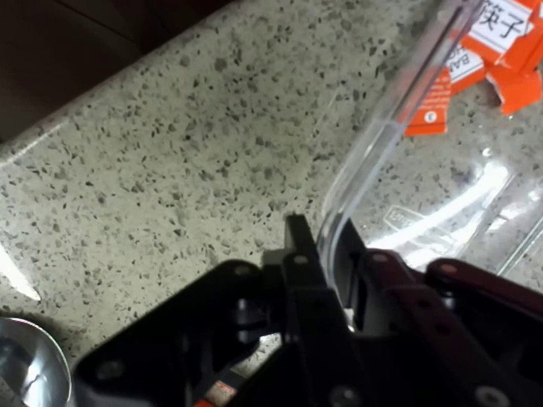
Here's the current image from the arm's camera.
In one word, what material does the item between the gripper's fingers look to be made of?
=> plastic
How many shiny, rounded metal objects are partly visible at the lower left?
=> just one
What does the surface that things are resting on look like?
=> a speckled grey countertop
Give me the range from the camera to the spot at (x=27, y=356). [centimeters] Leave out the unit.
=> 20
